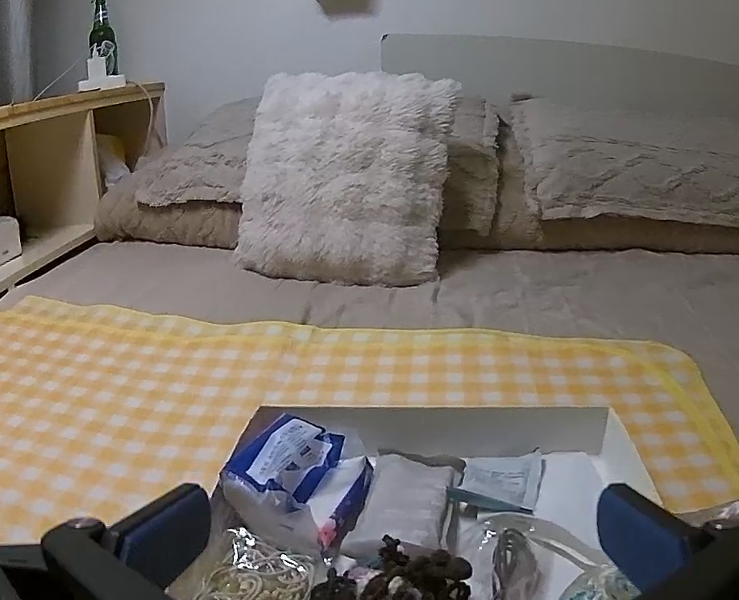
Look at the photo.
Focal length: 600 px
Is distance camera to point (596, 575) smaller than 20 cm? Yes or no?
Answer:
no
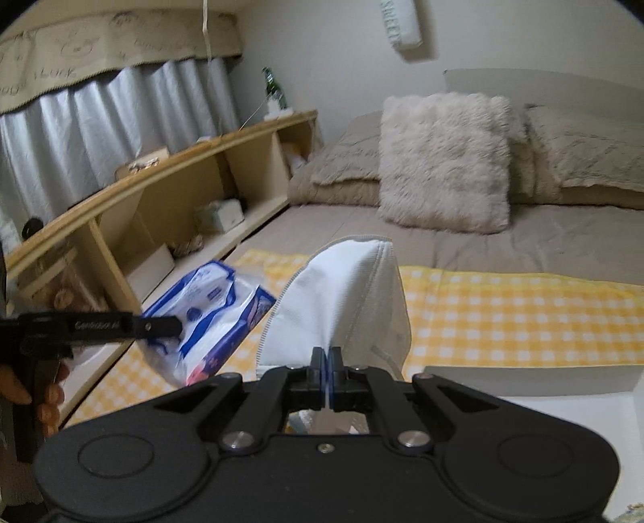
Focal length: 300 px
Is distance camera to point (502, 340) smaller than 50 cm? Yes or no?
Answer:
yes
